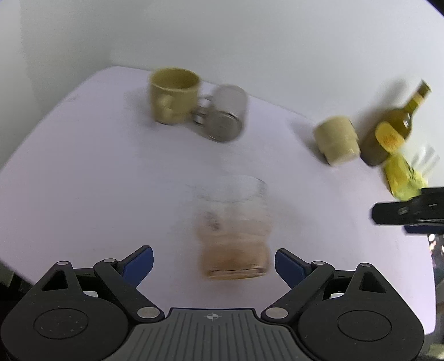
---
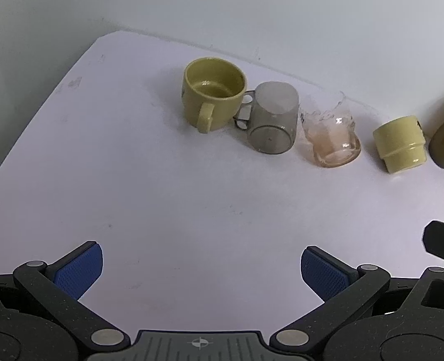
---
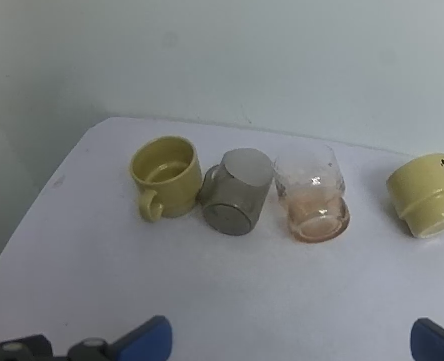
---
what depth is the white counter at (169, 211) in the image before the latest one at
373mm.
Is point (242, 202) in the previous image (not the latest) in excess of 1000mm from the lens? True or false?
False.
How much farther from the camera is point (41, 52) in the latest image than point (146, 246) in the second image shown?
227mm.
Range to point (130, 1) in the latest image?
454mm.
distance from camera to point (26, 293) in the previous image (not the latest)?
73mm.
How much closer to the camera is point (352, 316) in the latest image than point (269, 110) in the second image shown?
70mm.
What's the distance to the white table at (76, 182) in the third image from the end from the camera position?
249mm.
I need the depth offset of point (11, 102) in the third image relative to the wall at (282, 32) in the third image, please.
285mm.
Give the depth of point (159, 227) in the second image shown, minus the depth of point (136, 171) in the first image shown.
78mm.
